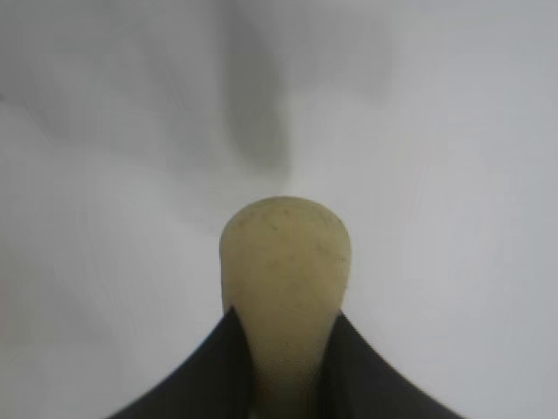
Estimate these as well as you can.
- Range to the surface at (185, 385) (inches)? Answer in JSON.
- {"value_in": 2.9}
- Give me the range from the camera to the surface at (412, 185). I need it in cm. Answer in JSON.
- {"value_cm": 19.6}
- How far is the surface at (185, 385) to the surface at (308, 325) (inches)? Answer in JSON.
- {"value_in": 1.1}
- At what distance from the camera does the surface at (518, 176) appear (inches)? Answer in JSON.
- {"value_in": 7.6}
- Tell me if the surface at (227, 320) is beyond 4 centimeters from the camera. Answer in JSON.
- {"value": true}
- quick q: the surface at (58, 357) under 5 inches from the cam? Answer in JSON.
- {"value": false}
